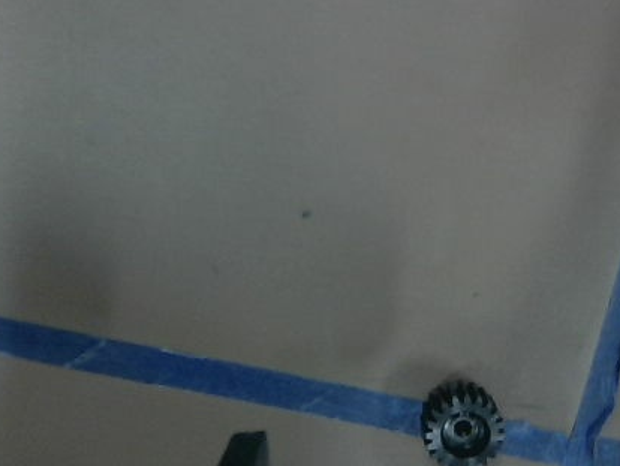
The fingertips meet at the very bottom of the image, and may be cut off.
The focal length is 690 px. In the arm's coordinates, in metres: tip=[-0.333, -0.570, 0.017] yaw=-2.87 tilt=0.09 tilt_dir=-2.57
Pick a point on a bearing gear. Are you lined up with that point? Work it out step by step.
Bearing gear: at (463, 426)
Going straight down, the gripper lands at: (427, 405)
Offset right in the image ≈ 0.010 m
Offset up in the image ≈ -0.007 m
Image right, in the arm's axes = (cos(yaw), sin(yaw)) = (cos(-2.87), sin(-2.87)) = (-0.963, -0.268)
Image up, in the arm's axes = (-sin(yaw), cos(yaw)) = (0.268, -0.963)
Move = offset right × image right + offset up × image up = 0.010 × (-0.963, -0.268) + (-0.007) × (0.268, -0.963) = (-0.012, 0.004) m
Target = tip + move = (-0.333, -0.570) + (-0.012, 0.004) = (-0.345, -0.566) m
Distance to move = √((-0.012)² + 0.004²) = 0.013 m
Lined up (within 0.02 m)? 0.013 < 0.02, so yes
